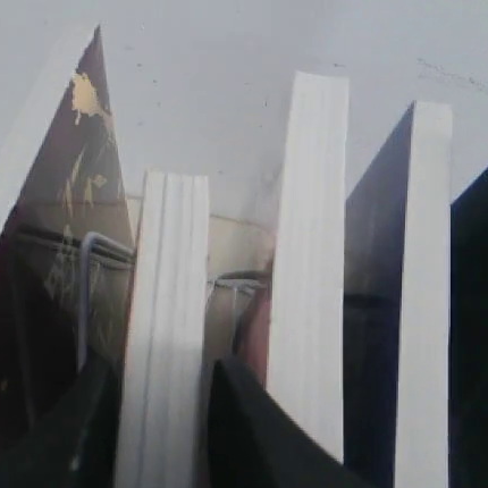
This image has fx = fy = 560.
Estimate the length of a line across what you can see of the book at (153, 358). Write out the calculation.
Real size ≈ 1.6 cm
Opposite edges: (125, 356), (201, 362)
Size in pixels = √((201 − 125)² + (362 − 356)²) = 76 px
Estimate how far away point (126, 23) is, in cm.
29.0
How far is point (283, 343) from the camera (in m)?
0.13
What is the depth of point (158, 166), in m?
0.38
